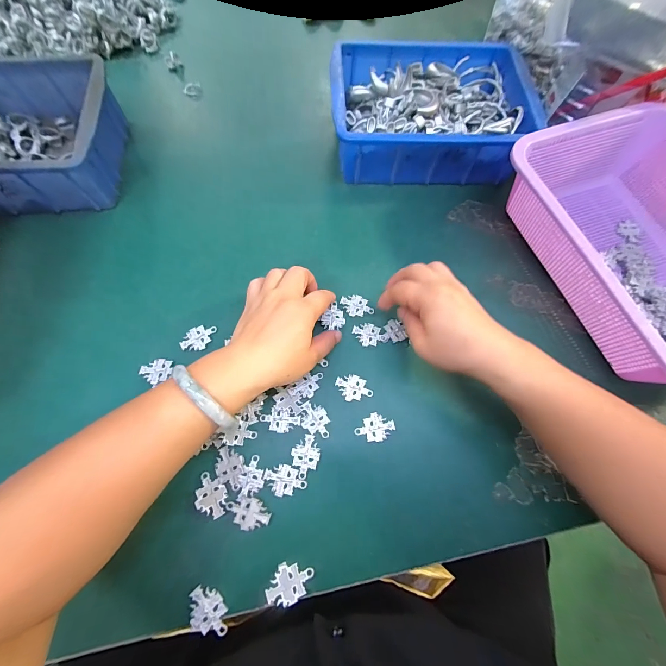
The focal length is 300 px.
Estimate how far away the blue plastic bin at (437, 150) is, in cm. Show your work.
Edges: (331, 111), (545, 114)
Actual size ≈ 28.0 cm
Size in the image = √((545 − 331)² + (114 − 111)²) = 214 px
Distance = focal length × actual size / size in the image = 300 × 28.0 / 214 = 39.3 cm
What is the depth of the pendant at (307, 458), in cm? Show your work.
Edges: (305, 434), (305, 477)
Actual size ≈ 3.9 cm
Size in the image = 477 − 434 = 43 px
Distance = focal length × actual size / size in the image = 300 × 3.9 / 43 = 27.2 cm
